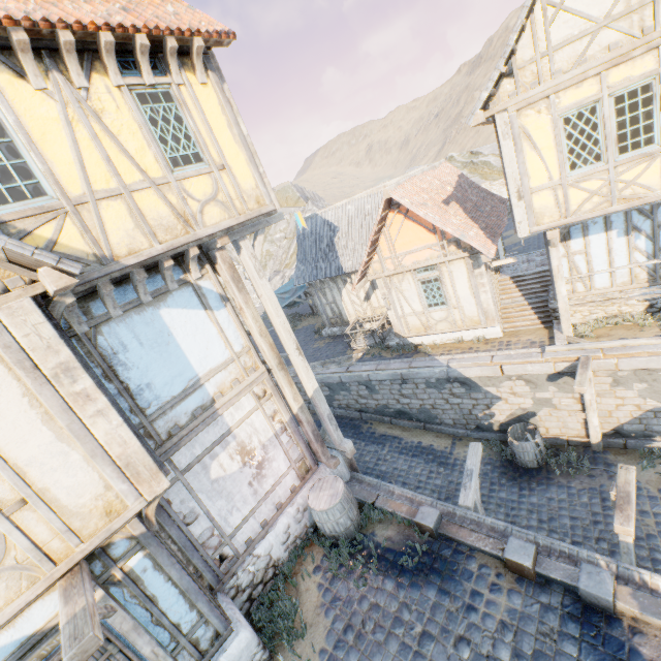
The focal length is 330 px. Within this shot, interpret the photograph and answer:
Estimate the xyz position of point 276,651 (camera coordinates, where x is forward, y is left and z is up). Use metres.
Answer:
(5.98, 0.98, -5.81)

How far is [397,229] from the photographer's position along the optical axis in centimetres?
1197

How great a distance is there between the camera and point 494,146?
107 ft

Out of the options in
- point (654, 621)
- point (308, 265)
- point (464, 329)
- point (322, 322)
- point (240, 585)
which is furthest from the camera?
point (322, 322)

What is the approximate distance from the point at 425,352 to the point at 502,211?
7.35 metres

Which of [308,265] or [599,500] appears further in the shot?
[308,265]

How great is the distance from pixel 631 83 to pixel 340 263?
11526 millimetres

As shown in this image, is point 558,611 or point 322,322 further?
point 322,322

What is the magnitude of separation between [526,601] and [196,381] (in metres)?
6.65

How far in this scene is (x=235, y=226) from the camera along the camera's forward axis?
255 inches

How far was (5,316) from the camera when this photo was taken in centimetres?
365

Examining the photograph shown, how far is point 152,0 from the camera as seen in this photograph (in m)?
5.86

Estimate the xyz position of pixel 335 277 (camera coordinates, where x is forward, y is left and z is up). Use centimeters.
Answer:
(1730, -24, 278)

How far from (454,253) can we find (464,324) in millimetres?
2890

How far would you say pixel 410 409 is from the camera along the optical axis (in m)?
13.6

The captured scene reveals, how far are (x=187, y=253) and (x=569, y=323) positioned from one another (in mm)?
10931

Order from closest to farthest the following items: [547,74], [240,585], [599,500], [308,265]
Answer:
[240,585], [547,74], [599,500], [308,265]

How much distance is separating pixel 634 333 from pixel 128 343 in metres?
13.0

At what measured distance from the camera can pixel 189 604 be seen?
516 centimetres

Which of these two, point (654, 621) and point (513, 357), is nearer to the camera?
point (654, 621)

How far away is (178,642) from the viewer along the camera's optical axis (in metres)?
5.05

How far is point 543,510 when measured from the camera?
9.48 m

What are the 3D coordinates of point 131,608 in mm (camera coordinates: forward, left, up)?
(4637, 2789, -3905)
